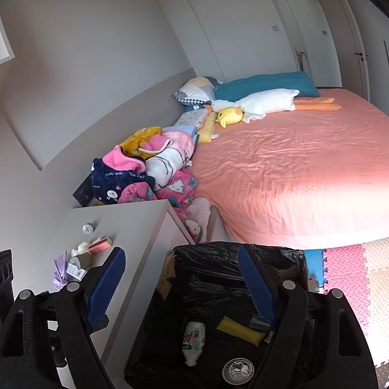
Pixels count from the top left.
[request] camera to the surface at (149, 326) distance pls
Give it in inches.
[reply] Roughly 12.5 inches.
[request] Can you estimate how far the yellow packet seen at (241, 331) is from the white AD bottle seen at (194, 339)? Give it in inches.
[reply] Roughly 5.2 inches.
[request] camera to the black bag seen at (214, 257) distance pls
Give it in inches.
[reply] Roughly 16.1 inches.
